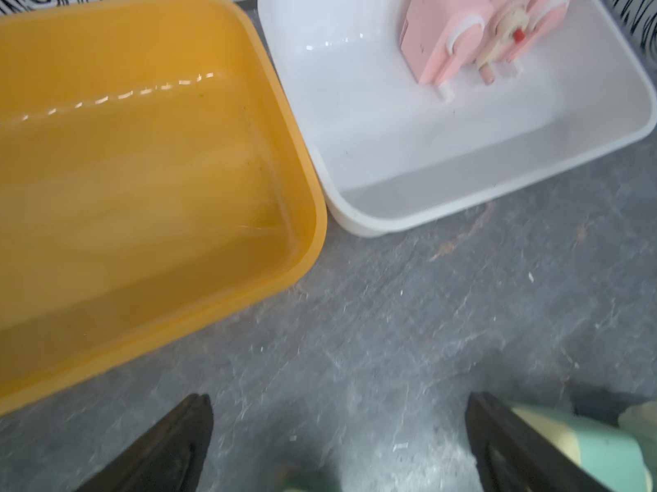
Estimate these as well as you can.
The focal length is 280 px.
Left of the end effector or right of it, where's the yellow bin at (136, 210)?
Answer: left
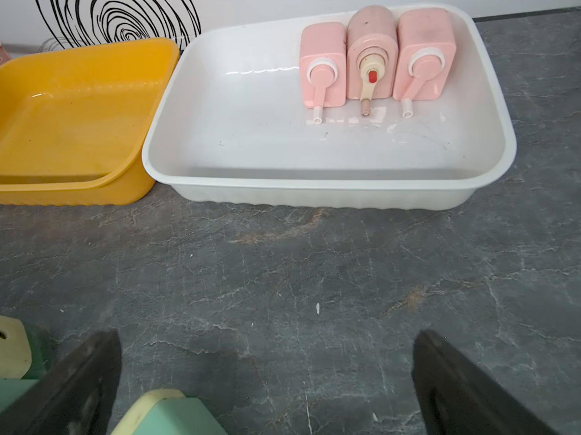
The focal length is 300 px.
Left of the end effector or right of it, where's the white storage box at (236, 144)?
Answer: left
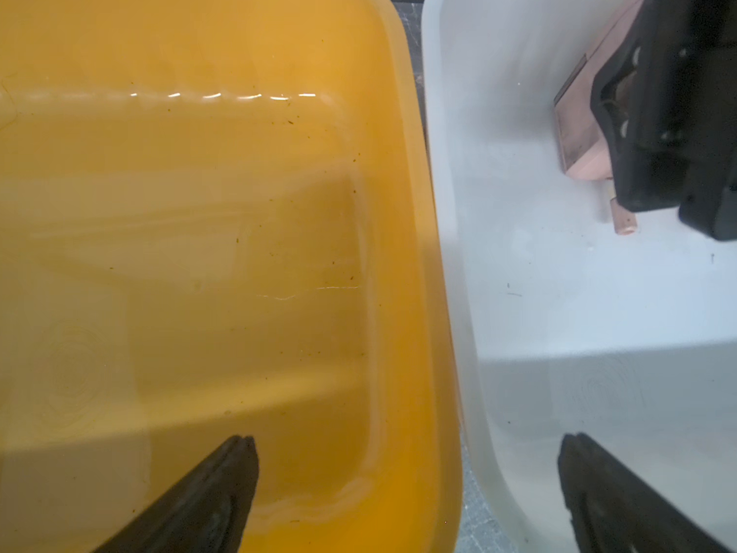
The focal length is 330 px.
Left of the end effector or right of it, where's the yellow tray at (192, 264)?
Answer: left
